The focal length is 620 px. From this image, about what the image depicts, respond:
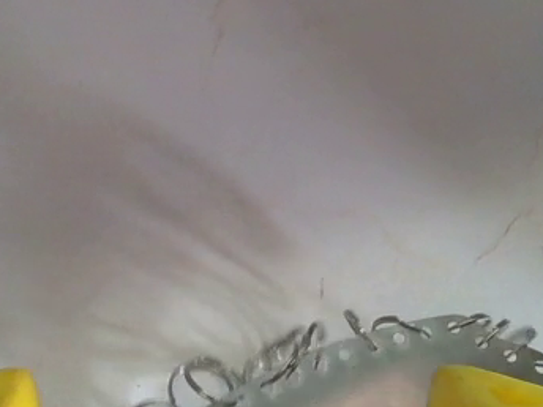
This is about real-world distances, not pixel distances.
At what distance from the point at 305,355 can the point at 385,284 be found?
46 millimetres

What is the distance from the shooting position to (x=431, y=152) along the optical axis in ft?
0.945

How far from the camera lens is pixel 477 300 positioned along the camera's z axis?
0.877ft

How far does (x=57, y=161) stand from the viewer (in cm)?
23.0

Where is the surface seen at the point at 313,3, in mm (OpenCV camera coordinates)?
(20, -97, 298)

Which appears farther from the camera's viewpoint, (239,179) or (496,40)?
(496,40)

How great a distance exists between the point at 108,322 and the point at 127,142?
7.1cm

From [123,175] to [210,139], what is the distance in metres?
0.040

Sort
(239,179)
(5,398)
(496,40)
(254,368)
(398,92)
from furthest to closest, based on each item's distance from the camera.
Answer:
(496,40) → (398,92) → (239,179) → (254,368) → (5,398)

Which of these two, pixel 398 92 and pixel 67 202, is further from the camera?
pixel 398 92

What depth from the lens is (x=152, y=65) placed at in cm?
25.7

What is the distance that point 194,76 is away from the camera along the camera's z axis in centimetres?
26.2

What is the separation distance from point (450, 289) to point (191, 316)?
110 millimetres

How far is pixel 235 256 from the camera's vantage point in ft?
0.786

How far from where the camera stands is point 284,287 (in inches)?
9.51

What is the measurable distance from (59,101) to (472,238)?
184mm

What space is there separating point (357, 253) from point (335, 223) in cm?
1.5

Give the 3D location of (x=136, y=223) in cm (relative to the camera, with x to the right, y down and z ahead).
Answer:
(-5.1, 0.7, 23.1)

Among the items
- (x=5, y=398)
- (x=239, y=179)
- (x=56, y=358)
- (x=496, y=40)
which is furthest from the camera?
(x=496, y=40)

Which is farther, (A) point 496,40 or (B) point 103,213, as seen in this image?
(A) point 496,40

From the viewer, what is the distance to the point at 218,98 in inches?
10.31

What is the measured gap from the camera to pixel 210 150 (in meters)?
0.252

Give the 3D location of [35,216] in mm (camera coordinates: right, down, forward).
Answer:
(-86, 5, 220)
